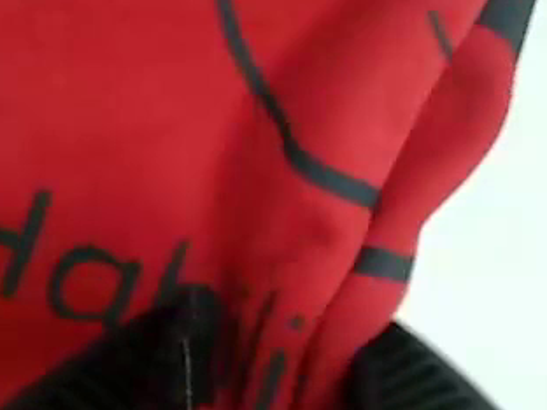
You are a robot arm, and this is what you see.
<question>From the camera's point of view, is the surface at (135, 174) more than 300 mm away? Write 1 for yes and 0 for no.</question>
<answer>0</answer>
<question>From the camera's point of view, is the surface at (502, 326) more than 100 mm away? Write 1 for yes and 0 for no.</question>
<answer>1</answer>
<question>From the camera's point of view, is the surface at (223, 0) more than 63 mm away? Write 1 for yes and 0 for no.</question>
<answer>1</answer>
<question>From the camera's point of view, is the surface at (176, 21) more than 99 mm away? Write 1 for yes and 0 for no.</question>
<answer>1</answer>
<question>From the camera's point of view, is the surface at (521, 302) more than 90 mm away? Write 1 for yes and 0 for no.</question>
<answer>1</answer>
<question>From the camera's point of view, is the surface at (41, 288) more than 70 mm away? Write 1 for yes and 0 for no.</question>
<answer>1</answer>
